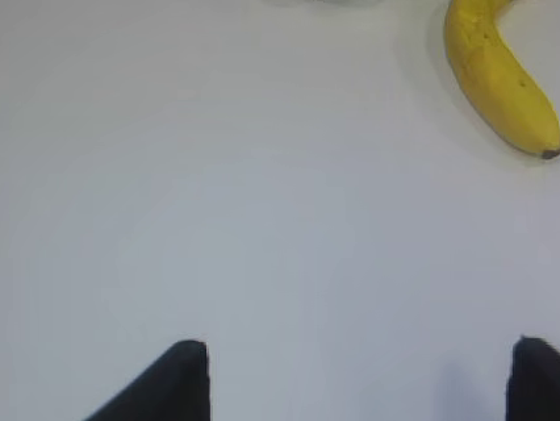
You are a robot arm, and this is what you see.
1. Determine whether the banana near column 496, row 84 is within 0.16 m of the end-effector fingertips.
no
